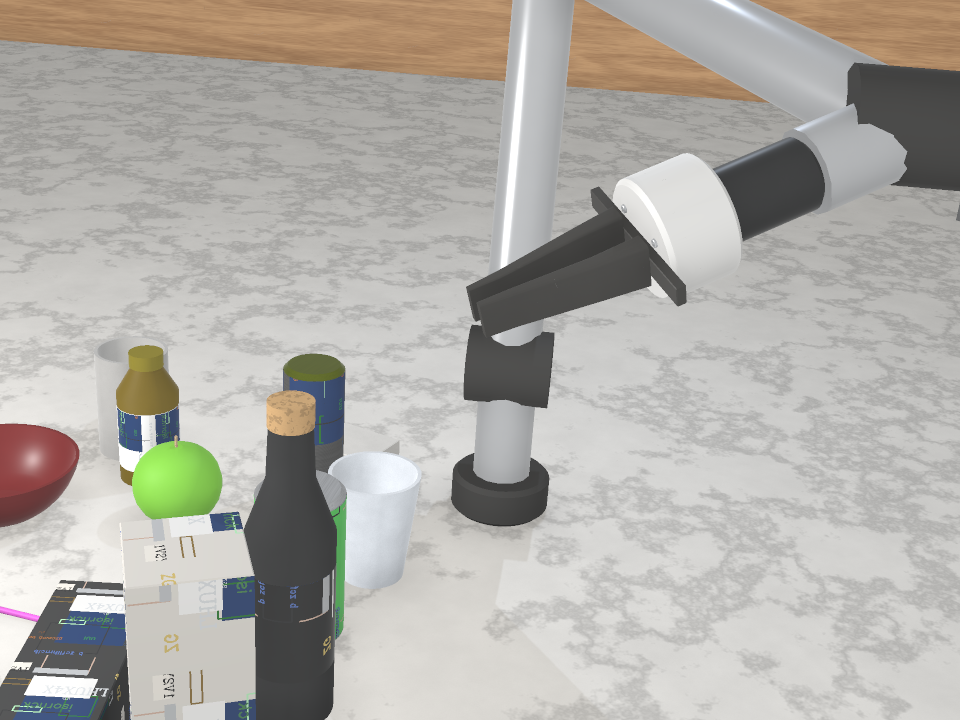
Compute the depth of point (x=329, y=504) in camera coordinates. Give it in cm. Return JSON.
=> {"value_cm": 87.0}
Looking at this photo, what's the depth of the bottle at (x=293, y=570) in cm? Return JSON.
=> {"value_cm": 78.0}
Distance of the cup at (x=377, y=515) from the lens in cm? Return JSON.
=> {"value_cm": 95.6}
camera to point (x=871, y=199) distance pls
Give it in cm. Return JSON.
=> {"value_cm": 224.1}
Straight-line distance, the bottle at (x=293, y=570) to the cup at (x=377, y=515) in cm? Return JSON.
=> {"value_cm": 18.0}
